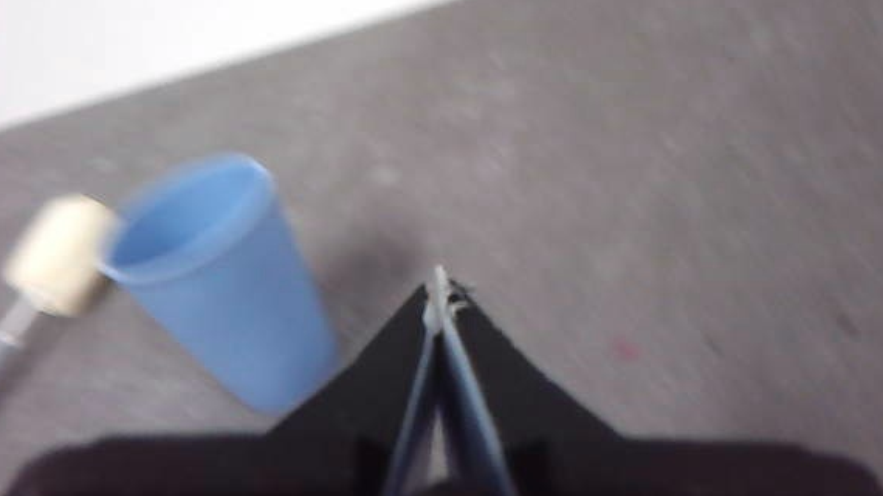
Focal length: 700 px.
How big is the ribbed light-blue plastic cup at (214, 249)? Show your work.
True size ≈ 13.0 cm
Opposite edges: (150, 188), (335, 362)
Apparent size = √((335 - 150)² + (362 - 188)²) = 254 px
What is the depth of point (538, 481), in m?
0.062
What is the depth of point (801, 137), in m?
0.383
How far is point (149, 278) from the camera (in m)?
0.287
